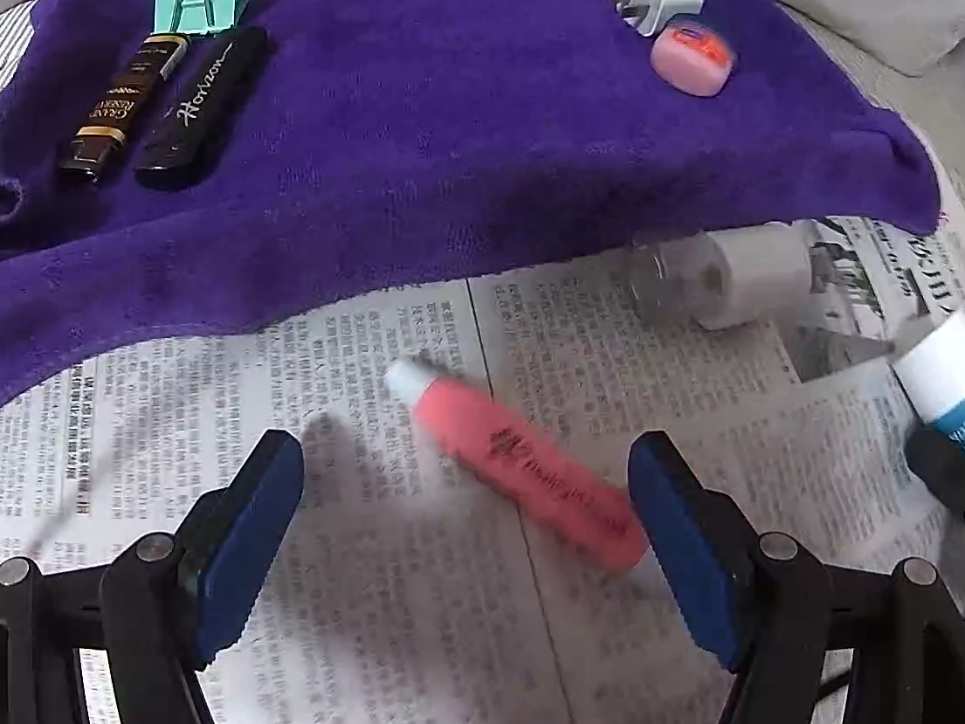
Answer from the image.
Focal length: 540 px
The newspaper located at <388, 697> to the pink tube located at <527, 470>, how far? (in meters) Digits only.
0.063
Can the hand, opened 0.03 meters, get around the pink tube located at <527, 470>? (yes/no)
Yes.
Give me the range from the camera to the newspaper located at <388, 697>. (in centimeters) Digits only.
9.5
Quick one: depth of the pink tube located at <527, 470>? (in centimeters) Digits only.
11.6
